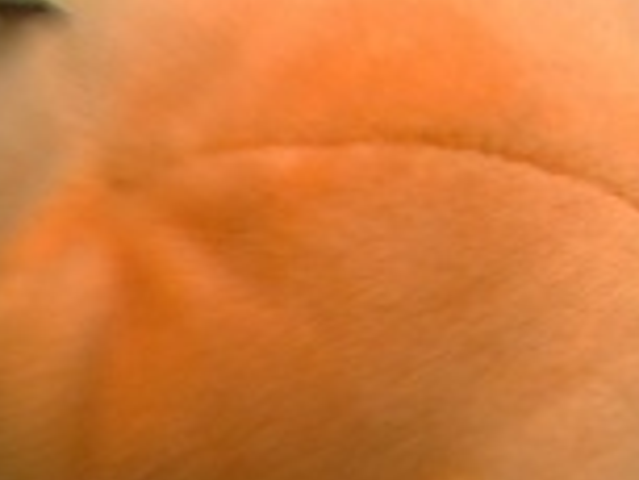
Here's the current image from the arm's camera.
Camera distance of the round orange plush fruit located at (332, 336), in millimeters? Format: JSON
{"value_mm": 67}
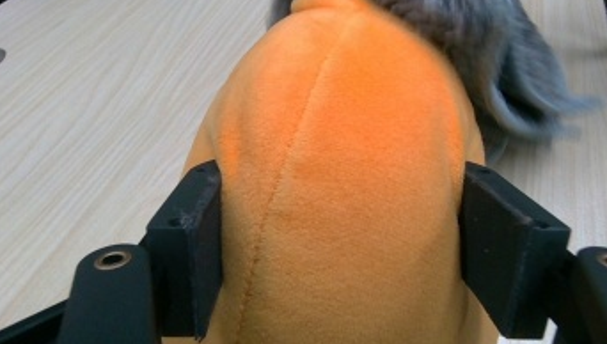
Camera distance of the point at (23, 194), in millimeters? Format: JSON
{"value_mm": 245}
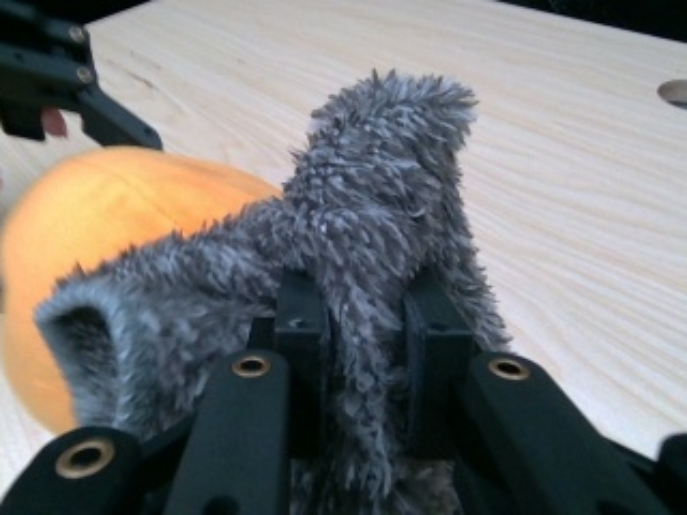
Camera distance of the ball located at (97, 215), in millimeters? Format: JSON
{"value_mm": 114}
